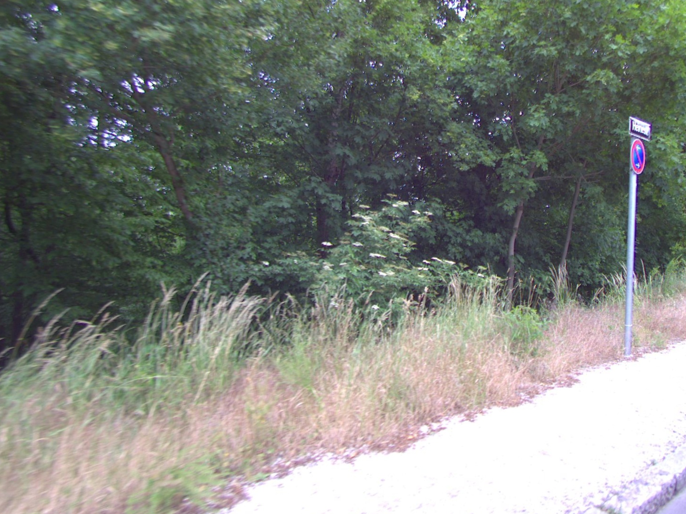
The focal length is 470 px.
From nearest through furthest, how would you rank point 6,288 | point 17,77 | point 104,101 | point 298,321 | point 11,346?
1. point 17,77
2. point 104,101
3. point 6,288
4. point 298,321
5. point 11,346

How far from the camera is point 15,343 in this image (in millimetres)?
10764

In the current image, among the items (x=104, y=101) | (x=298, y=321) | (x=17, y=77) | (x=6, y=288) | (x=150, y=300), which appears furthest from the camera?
(x=298, y=321)

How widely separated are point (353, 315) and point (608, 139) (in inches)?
276

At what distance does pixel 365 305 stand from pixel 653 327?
483 centimetres

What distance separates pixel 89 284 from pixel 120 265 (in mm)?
1256

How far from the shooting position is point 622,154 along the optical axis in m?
10.7

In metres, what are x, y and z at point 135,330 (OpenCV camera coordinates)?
(-3.41, 1.17, 8.15)

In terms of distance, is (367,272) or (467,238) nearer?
(367,272)

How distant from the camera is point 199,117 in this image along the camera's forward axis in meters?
4.85

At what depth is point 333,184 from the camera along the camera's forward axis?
10224 millimetres

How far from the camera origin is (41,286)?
7.52 m

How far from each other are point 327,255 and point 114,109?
3978 mm

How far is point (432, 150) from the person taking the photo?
9.86 m

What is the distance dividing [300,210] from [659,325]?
6.83 meters

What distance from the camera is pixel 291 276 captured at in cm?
933

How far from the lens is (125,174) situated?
24.2ft

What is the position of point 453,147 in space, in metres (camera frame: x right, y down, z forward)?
(2.13, -2.03, 8.82)

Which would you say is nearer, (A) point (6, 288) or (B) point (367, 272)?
(A) point (6, 288)

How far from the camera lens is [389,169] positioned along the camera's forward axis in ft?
30.3

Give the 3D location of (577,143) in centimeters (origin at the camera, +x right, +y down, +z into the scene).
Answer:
(563, -262, 1083)

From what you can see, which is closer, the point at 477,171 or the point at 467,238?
the point at 467,238

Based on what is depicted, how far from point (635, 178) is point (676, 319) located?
3.21m
